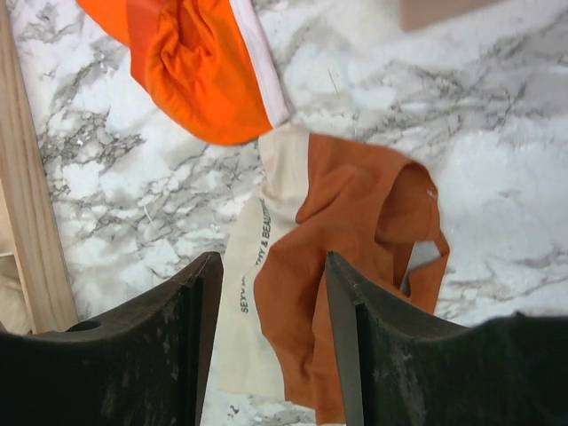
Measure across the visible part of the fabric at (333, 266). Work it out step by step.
True size ≈ 23.5 cm
Opposite edges: (293, 401), (370, 145)
Apparent size = sqrt((370 - 293)^2 + (401 - 145)^2) = 267 px
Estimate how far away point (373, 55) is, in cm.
26.8
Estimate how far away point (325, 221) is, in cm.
25.5
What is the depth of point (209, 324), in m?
0.121
